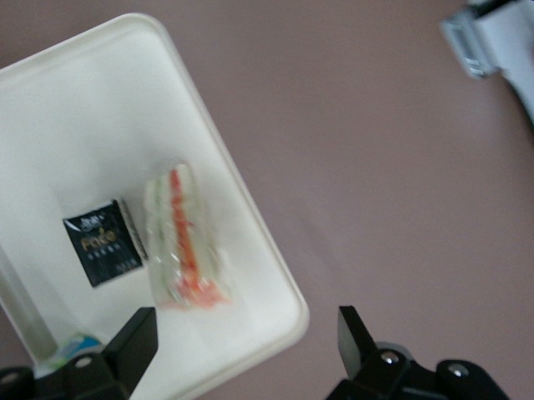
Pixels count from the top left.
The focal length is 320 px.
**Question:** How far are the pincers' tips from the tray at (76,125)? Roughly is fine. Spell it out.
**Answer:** twenty-nine centimetres

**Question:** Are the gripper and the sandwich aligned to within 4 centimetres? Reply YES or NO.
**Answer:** NO

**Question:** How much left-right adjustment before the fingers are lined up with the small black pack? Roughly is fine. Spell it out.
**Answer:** left: fifteen centimetres

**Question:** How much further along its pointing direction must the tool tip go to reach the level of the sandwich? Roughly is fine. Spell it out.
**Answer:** fourteen centimetres

